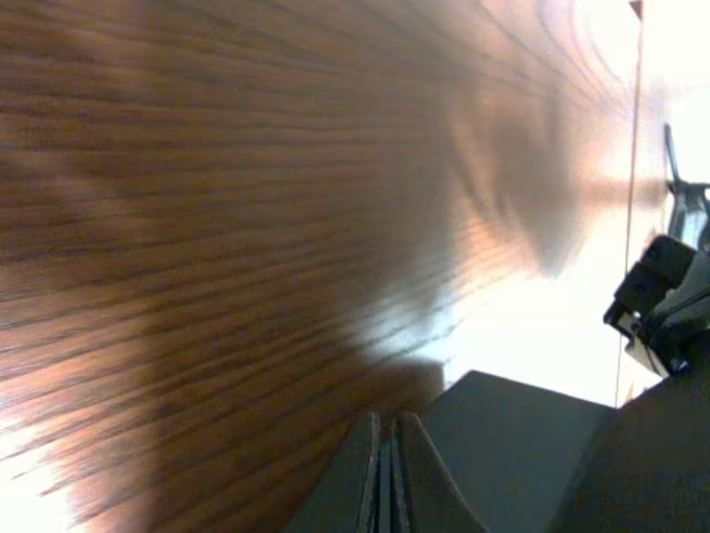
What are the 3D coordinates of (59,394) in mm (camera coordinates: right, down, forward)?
(-68, 30, 114)

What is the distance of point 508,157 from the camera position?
32.9cm

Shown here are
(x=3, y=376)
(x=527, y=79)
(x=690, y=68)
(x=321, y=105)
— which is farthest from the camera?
(x=690, y=68)

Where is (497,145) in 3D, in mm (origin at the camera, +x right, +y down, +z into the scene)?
(94, -80, 312)

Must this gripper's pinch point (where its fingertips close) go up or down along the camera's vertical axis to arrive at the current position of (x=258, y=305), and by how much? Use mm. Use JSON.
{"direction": "up", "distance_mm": 21}

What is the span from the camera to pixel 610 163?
2.084ft

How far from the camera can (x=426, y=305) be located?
252 millimetres

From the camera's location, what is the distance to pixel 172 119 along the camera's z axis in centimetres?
13.0

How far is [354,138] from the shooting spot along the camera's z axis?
192 mm

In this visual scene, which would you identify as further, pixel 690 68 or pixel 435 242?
pixel 690 68

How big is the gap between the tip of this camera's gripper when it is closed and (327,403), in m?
0.10

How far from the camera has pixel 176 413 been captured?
139 millimetres

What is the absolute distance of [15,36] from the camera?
0.333 ft

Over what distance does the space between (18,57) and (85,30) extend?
0.02 meters

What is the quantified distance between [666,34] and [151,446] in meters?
1.27

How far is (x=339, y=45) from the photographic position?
17.9cm

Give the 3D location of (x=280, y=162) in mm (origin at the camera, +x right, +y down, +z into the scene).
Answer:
(-25, -35, 162)

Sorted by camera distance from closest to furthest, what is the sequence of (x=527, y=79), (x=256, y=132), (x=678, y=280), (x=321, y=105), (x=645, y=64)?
(x=256, y=132) → (x=321, y=105) → (x=678, y=280) → (x=527, y=79) → (x=645, y=64)

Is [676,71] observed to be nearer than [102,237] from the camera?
No

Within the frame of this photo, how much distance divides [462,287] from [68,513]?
219 millimetres

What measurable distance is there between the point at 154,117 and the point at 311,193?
0.202 ft

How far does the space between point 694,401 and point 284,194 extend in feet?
0.60

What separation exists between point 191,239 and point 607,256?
0.68 metres

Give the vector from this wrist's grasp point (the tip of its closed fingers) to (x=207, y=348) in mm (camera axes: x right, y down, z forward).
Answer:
(-48, -10, 50)

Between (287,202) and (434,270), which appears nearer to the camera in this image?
(287,202)

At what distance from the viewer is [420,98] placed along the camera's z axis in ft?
0.75

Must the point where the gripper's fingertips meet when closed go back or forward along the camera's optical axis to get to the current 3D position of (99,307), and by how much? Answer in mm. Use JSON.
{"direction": "forward", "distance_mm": 24}
